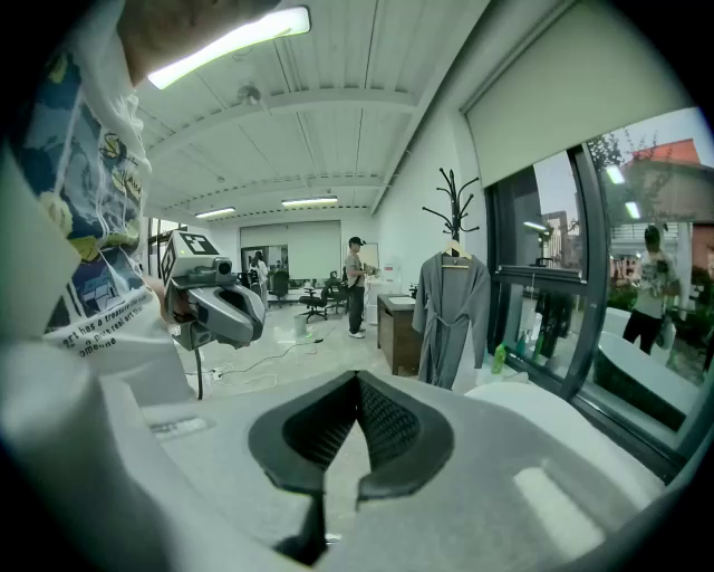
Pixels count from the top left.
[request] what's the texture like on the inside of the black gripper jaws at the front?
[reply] the inner faces are covered in a bumpy, grid-like texture.
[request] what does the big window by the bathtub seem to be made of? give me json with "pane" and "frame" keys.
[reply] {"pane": "glass", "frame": "dark metal"}
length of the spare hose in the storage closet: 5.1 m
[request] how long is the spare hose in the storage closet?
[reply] the spare hose is 5.1 m long.
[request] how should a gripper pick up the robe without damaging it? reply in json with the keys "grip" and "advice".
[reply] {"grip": "gentle", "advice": "lift it by the hanger or pinch the fabric near the shoulders, and don't yank it"}
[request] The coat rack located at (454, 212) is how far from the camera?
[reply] The coat rack located at (454, 212) is at a depth of 89cm.
